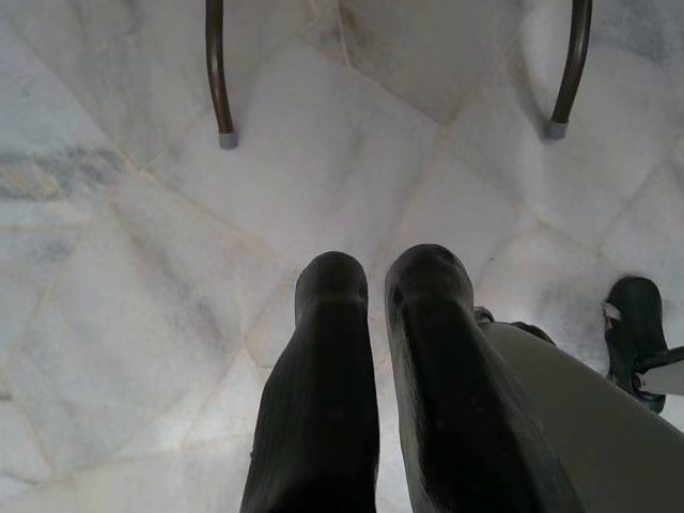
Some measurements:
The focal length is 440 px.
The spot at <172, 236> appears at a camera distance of 24.5 inches.
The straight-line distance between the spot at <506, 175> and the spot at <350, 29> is 11.5 inches.
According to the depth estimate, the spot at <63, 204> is 25.0 inches from the camera.
